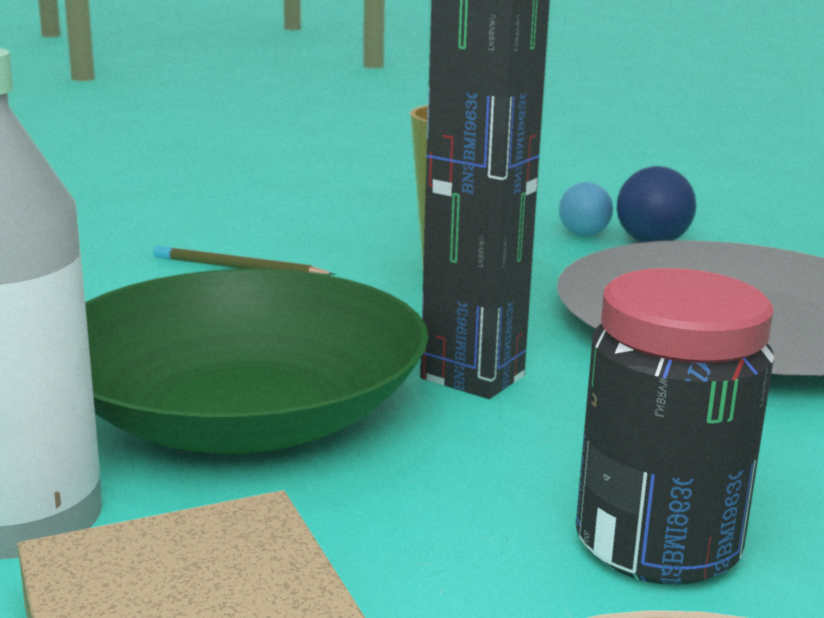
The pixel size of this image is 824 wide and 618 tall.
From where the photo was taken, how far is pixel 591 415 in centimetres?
42.5

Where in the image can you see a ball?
[656, 204]

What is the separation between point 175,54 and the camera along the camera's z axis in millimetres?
1574

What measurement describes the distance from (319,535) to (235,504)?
0.154 feet

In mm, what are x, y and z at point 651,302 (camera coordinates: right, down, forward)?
(86, -2, 404)

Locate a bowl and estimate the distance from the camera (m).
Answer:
(247, 356), 0.601 m

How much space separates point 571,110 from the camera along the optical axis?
127.2cm

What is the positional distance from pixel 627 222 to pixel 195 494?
429 mm

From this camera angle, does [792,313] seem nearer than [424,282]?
No

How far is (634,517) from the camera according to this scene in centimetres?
41.6

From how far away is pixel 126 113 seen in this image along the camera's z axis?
119.8 centimetres

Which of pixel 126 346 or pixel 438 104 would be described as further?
pixel 126 346

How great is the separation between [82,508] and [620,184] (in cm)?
64.1

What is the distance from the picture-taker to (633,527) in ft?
1.370

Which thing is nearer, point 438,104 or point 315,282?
point 438,104

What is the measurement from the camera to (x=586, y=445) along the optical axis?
433mm

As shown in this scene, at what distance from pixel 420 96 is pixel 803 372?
83.4 centimetres

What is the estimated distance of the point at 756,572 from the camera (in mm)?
437

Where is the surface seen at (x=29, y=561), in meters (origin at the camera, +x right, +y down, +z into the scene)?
(-0.131, 0.086, 0.384)
